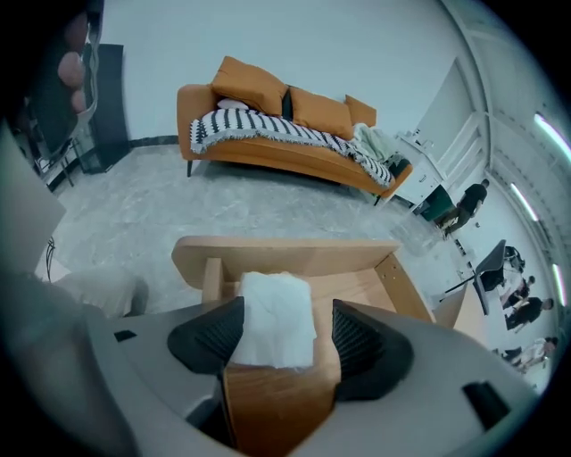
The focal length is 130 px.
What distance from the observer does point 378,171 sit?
0.86 meters

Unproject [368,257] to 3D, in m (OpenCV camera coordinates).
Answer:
(0.160, 0.047, 0.232)

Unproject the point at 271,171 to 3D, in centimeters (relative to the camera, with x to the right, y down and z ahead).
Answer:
(-11.4, -49.7, 103.6)

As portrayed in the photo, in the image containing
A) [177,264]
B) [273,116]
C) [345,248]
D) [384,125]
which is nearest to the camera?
[177,264]

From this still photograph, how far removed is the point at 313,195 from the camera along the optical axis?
3.274ft

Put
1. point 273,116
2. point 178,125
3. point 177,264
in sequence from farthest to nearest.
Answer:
point 273,116 → point 178,125 → point 177,264

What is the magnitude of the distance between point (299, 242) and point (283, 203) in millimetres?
698

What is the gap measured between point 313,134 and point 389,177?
2.403 feet

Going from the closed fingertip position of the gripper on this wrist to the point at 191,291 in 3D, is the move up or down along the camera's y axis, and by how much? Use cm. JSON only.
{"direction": "down", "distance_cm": 16.1}

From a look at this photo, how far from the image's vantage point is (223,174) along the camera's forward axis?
85.1cm

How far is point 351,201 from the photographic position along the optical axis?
1155 mm

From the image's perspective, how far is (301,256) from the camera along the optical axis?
0.17m

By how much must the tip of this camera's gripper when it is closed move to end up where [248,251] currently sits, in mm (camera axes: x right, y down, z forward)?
(-34, -33, 38)

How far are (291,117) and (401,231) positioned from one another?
1537 mm

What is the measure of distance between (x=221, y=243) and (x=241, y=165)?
104.4 cm

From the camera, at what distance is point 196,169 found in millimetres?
819

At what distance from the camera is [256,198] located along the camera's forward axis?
2.607ft

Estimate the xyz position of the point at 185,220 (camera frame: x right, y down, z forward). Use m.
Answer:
(-0.491, -0.063, 0.569)

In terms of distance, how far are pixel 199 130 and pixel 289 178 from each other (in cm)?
72.0

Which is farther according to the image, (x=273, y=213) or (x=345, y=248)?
(x=273, y=213)

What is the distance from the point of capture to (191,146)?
0.53 m

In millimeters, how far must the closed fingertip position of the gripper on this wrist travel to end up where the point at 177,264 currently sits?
128

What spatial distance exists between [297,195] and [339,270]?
0.78 m

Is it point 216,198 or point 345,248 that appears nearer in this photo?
point 345,248

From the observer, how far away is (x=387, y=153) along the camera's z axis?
900mm

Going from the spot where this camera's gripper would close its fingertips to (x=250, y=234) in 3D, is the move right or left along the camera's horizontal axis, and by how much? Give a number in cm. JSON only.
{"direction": "left", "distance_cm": 16.3}

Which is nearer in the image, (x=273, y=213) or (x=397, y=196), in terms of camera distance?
(x=273, y=213)
